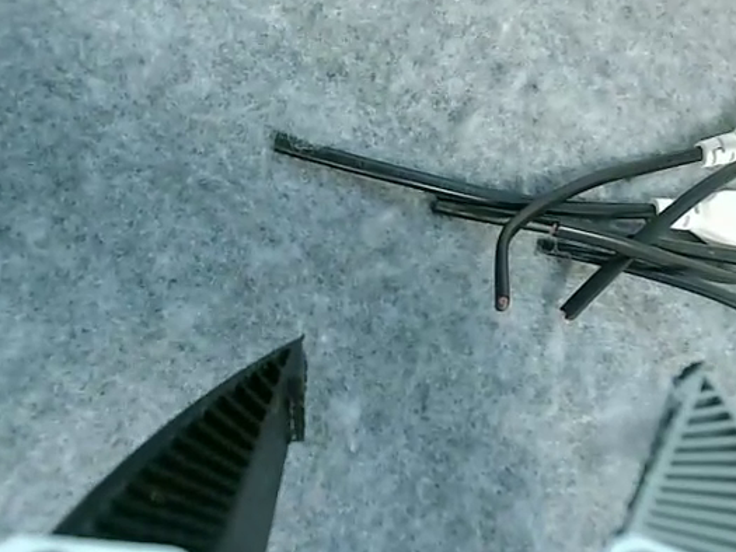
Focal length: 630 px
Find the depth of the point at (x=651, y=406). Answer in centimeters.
18.7cm

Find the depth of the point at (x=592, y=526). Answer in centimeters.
17.3cm

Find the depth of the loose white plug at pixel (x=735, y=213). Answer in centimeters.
20.7cm

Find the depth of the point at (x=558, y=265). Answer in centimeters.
20.9cm

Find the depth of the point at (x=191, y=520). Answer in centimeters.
8.7cm

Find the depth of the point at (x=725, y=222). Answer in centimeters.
20.6cm

